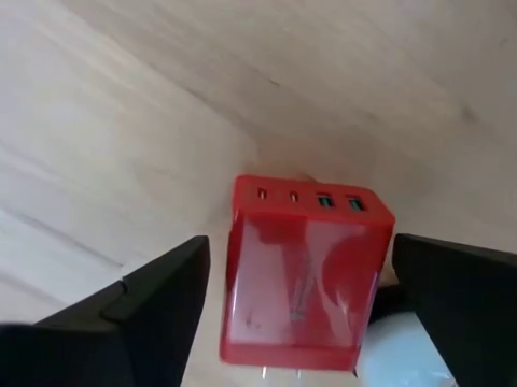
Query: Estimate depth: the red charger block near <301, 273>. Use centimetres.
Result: 9.7 centimetres
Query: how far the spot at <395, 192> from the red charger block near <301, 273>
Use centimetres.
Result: 4.7 centimetres
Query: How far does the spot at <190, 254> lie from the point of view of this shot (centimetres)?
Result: 9.1 centimetres
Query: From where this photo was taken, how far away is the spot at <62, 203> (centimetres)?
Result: 12.0 centimetres
